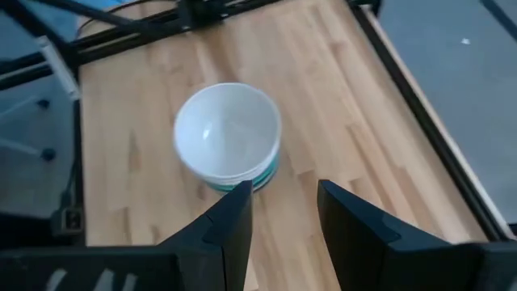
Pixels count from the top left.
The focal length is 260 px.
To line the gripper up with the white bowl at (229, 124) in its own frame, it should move 7 cm to the left and 7 cm down.
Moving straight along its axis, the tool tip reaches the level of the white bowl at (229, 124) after 33 cm.
